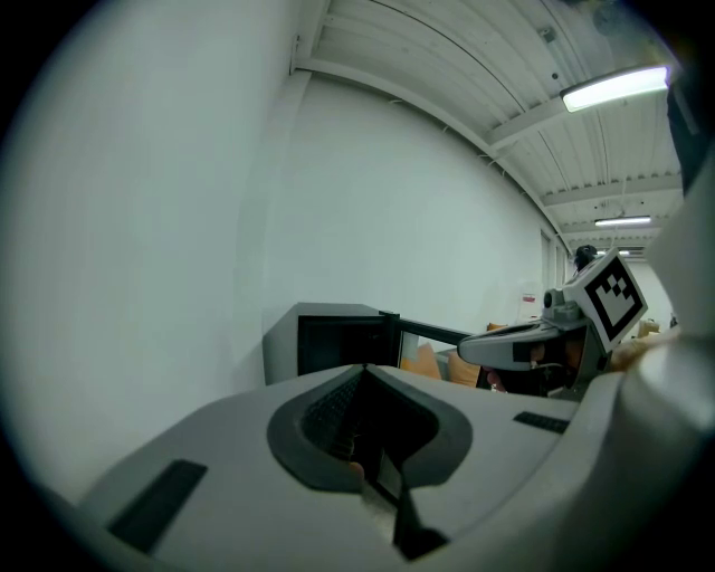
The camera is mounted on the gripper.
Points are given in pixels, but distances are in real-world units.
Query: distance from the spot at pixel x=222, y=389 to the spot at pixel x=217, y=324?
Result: 28.9 cm
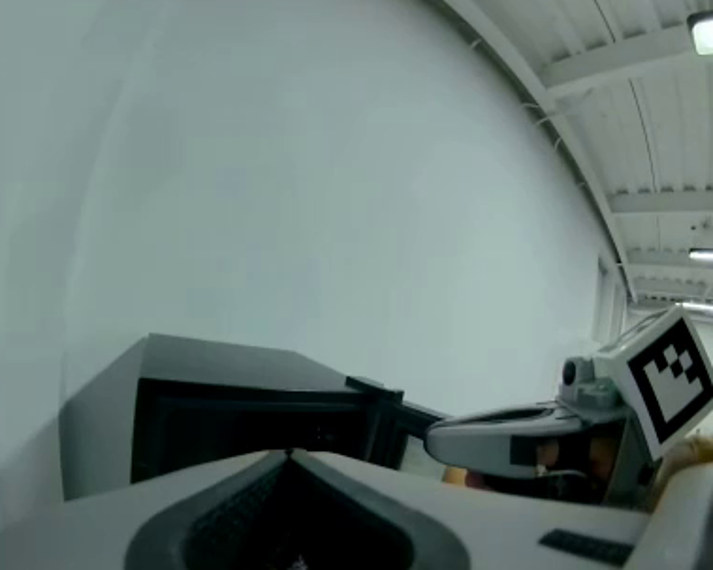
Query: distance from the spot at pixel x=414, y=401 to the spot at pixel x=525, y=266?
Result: 108.7 cm
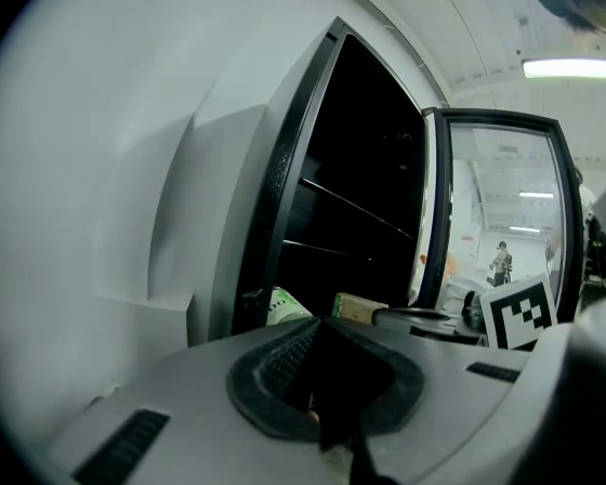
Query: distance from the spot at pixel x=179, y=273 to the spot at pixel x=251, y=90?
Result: 61.8 cm
